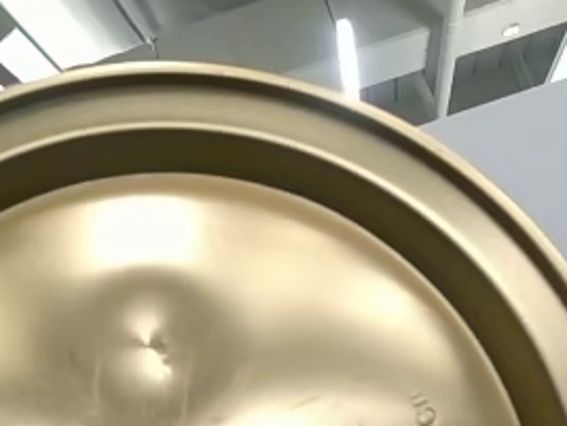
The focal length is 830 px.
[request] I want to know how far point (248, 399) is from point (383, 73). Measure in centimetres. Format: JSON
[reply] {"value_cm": 345.6}
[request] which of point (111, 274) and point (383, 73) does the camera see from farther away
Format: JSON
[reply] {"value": "point (383, 73)"}
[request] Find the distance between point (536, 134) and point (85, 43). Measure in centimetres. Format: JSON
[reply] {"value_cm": 230.2}
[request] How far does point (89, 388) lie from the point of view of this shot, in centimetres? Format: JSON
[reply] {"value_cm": 14.1}
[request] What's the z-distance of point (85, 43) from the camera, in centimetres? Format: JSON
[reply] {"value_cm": 257.1}
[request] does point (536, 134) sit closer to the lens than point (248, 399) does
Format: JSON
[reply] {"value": false}
